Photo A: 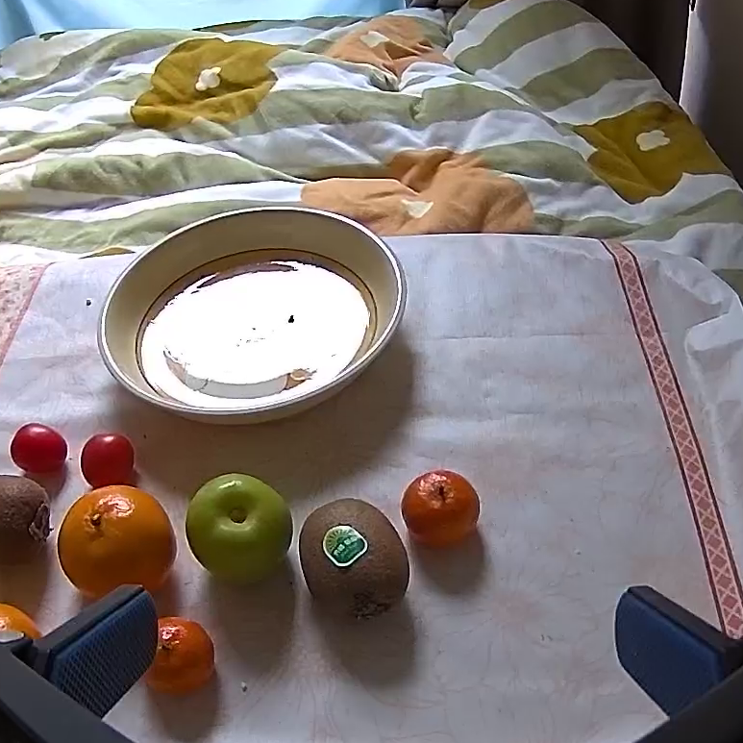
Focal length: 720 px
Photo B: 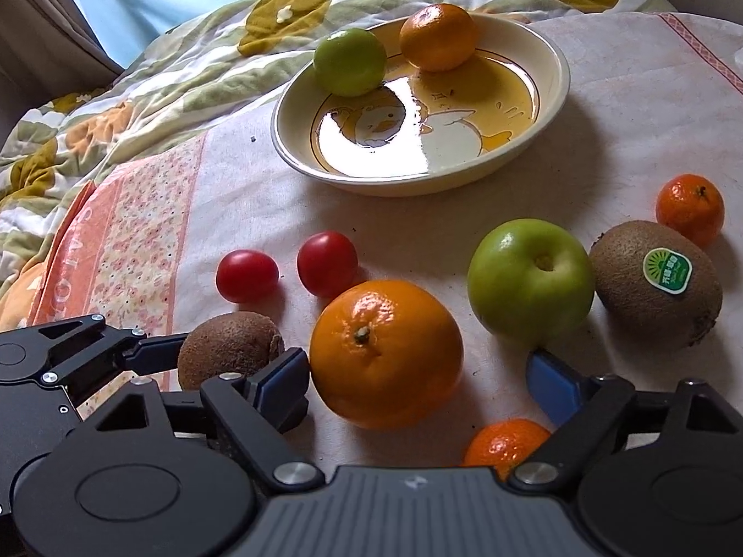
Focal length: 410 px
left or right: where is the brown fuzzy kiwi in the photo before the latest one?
left
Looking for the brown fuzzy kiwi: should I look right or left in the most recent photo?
right
